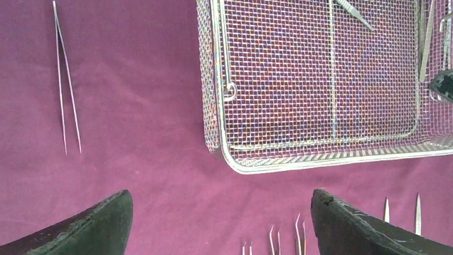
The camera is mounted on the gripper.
the tweezers at pixel [58, 30] forward offset from fingertips along the approach axis: 17.6 centimetres
TCP lateral offset to the tweezers at pixel [58, 30]: left 14.4 centimetres
